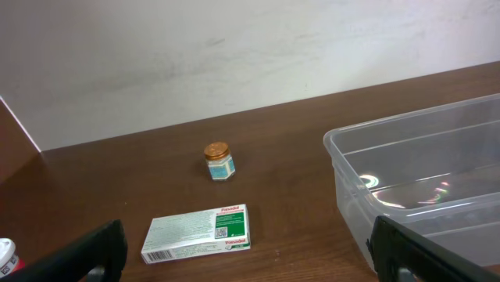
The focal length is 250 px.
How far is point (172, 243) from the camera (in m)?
0.28
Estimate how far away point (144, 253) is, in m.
0.28
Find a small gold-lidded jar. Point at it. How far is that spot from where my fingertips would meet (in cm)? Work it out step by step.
Where the fingertips would meet: pixel (248, 231), depth ≈ 9.5 cm
Small gold-lidded jar: pixel (217, 153), depth ≈ 39.2 cm
Forward = object depth - fingertip depth = 39.2 - 9.5 = 29.7 cm
Right of the fingertips ≈ -5.0 cm
Down from the fingertips ≈ -1.6 cm
Straight-line distance = sqrt(forward^2 + right^2 + down^2) = sqrt(29.7^2 + (-5.0)^2 + (-1.6)^2) = 30.2 cm
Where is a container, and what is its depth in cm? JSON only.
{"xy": [416, 160], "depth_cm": 32.2}
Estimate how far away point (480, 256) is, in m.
0.23
